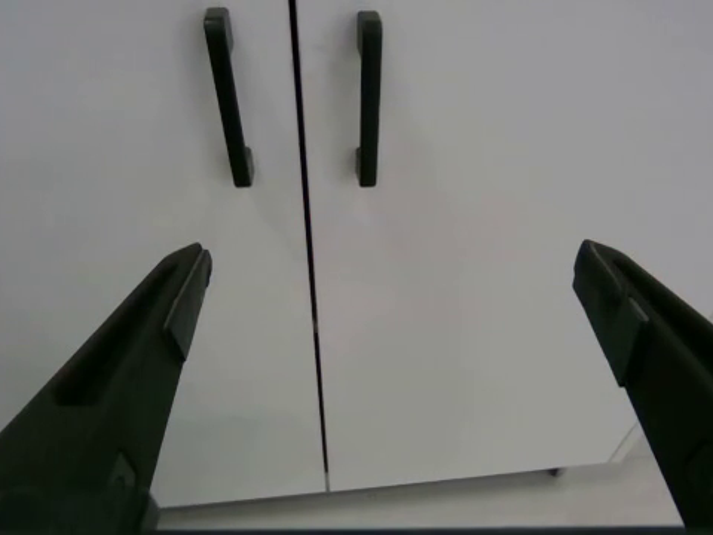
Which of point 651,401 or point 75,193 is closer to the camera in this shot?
point 651,401

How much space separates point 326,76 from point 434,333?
0.265m

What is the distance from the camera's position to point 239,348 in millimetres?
447

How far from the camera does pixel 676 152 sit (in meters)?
0.353

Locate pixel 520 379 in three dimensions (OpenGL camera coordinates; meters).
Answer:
(0.181, -0.124, -0.534)

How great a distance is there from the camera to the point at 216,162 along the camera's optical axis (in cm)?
31.9

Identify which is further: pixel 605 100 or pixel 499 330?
pixel 499 330

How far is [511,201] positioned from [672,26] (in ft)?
0.471

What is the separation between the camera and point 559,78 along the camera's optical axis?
305mm

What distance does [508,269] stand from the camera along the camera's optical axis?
41.7cm

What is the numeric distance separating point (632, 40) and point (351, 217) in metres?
0.211

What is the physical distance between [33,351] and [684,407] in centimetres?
47.6

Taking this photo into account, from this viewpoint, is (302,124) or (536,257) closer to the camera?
(302,124)

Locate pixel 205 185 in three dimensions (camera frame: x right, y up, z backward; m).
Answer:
(-0.102, 0.056, -0.329)

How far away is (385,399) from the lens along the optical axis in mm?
531

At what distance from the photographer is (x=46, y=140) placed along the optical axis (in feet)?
0.973

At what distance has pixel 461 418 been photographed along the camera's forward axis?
0.576m

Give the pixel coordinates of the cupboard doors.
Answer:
(483, 297)
